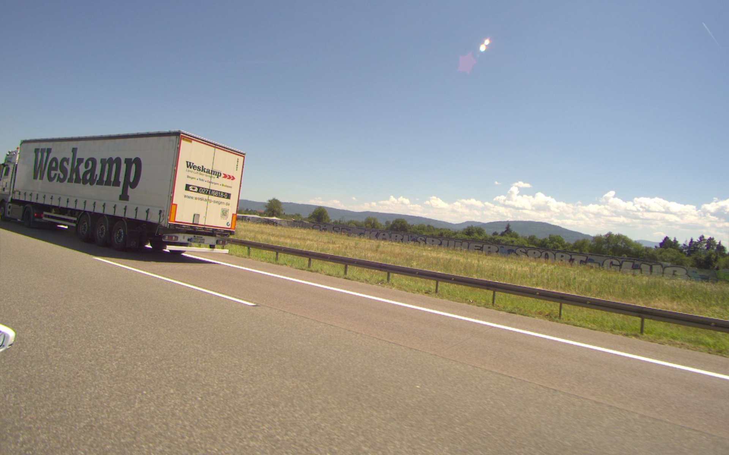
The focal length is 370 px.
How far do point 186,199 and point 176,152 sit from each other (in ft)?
5.32

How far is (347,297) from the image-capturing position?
9906 mm

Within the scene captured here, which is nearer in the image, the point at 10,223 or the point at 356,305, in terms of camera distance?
the point at 356,305

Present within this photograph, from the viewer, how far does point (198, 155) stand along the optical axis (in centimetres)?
1106

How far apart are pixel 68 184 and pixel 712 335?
23385mm

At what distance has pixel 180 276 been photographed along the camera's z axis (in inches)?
376

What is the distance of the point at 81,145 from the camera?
15.1 m

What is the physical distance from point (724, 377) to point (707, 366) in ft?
1.46

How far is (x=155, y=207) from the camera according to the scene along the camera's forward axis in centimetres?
1198

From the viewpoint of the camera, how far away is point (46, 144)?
16.9 meters

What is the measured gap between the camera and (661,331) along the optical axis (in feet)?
37.5

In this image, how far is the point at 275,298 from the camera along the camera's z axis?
823cm

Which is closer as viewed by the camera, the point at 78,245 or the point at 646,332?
the point at 646,332

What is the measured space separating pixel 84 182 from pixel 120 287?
1011cm

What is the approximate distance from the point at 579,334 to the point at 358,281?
24.4 ft

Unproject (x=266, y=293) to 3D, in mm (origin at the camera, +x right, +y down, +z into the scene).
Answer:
(-2344, 1256, 8799)

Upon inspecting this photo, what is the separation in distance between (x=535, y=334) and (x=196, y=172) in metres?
10.1

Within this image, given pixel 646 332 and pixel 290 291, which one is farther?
pixel 646 332

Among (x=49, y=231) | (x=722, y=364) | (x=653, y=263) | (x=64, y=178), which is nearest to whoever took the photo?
(x=722, y=364)

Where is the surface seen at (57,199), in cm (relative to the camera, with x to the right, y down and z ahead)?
(-1304, -156, 1584)

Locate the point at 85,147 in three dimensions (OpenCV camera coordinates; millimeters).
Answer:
(-11179, -3453, 14901)

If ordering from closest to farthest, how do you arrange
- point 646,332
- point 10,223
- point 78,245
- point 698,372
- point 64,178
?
1. point 698,372
2. point 646,332
3. point 78,245
4. point 64,178
5. point 10,223

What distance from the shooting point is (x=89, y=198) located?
14.2 meters
